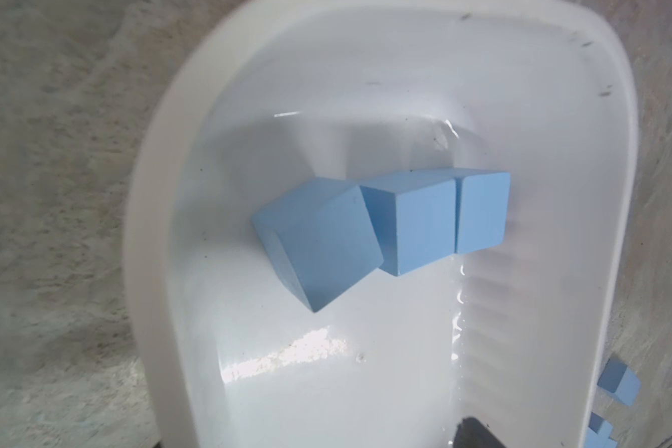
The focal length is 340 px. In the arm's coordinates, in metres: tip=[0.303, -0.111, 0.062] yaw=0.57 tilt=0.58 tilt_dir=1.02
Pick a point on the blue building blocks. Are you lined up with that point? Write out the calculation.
Blue building blocks: pixel (410, 220)
Going straight down, the gripper lands at: (275, 356)
Error right in the image ≈ 0.034 m
Error up in the image ≈ 0.052 m
Image right, in the arm's axes = (cos(yaw), sin(yaw)) = (cos(0.57), sin(0.57)) = (0.842, 0.540)
Image up, in the arm's axes = (-sin(yaw), cos(yaw)) = (-0.540, 0.842)
Move = error right · image right + error up · image up = 0.034 · (0.842, 0.540) + 0.052 · (-0.540, 0.842) = (0.001, 0.062) m
Target = tip + move = (0.303, -0.111) + (0.001, 0.062) = (0.304, -0.049) m
Distance to move = √(0.001² + 0.062²) = 0.062 m
Lined up (within 0.02 m)? 0.062 ≥ 0.02, so no
